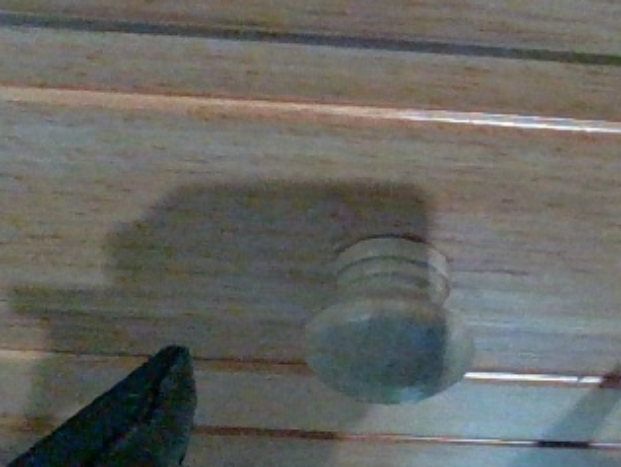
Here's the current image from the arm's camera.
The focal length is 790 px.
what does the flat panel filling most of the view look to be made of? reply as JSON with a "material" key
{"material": "wood"}
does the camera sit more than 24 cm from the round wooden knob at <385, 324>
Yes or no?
No
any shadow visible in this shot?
Yes, there's a dark shadow cast on the panel.
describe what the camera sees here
A close-up of a wood-grain drawer front with a round knob, a shadow across the panel, and a dark gripper finger at the lower left.
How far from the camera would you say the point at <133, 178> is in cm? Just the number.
10.1
